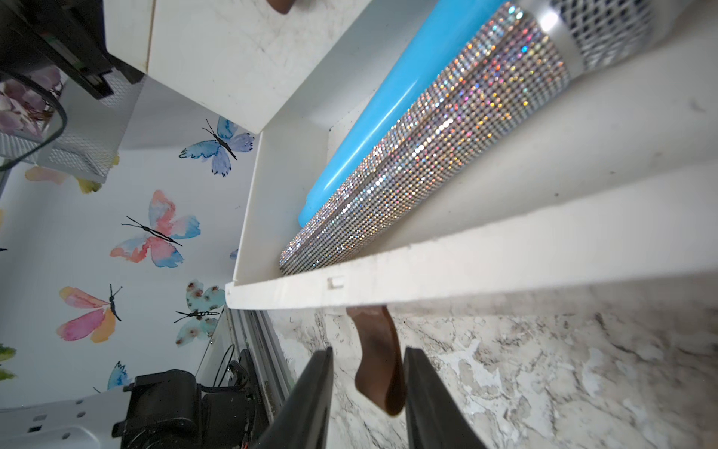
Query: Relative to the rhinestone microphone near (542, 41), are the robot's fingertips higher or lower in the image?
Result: lower
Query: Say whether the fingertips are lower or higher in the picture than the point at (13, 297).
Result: lower
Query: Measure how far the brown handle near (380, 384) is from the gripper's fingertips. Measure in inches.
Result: about 0.5 inches
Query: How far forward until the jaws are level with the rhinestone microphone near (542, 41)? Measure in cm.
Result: about 3.1 centimetres
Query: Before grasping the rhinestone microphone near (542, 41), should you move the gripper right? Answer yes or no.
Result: yes
